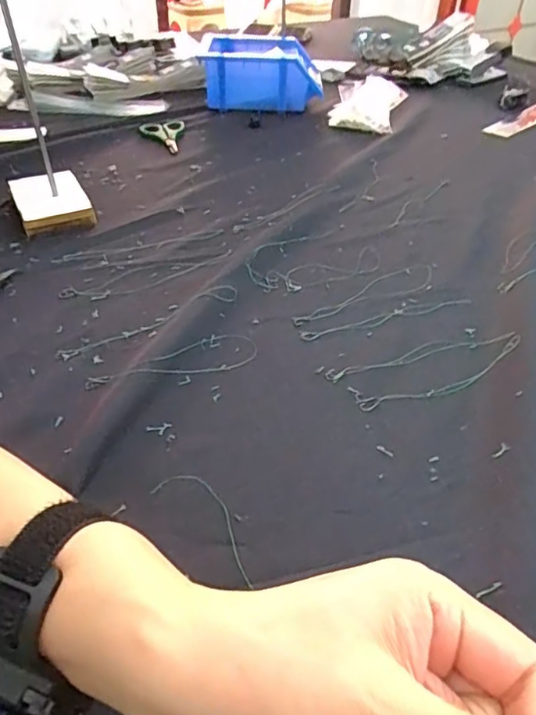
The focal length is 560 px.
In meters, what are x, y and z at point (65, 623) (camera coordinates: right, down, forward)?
(-0.069, 0.090, 0.189)

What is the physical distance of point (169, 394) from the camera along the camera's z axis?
391mm

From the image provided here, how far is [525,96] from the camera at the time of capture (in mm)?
902

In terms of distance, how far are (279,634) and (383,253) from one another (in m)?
0.435

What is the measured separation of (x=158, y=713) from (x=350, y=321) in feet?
1.111

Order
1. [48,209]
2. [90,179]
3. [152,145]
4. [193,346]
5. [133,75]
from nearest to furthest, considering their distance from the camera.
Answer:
1. [193,346]
2. [48,209]
3. [90,179]
4. [152,145]
5. [133,75]

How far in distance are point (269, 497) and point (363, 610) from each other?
170 millimetres

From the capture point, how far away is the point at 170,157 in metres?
0.703

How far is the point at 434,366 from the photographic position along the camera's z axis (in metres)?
0.428

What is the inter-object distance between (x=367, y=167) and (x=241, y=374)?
0.397 metres

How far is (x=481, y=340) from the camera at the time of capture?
0.450 m

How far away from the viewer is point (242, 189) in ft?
2.093

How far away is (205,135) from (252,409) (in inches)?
19.60

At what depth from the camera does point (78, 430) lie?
14.11 inches

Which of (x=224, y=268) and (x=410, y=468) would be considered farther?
(x=224, y=268)

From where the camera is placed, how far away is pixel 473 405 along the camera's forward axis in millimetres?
394

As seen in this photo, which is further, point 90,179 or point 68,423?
point 90,179

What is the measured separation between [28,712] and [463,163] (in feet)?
2.370

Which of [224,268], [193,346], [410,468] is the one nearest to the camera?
[410,468]

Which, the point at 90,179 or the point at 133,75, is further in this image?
the point at 133,75

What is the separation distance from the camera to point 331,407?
15.47 inches

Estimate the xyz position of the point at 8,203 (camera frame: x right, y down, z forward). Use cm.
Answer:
(-27.9, -16.5, 60.0)

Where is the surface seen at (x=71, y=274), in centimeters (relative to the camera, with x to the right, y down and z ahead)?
(-17.8, -7.5, 50.4)
